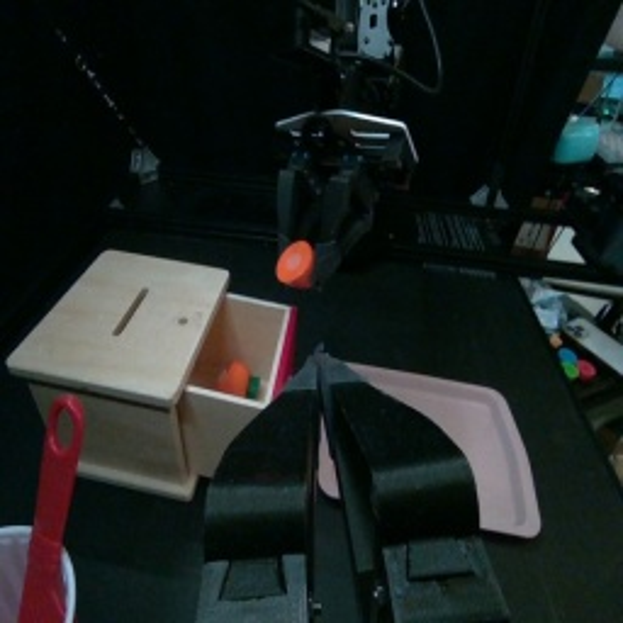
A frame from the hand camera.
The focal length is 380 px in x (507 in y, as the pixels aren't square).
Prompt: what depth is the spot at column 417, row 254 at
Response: The depth is 0.638 meters.

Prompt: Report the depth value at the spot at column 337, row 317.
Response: 0.532 meters, roughly.

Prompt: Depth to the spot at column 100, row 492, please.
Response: Somewhere near 0.350 meters.

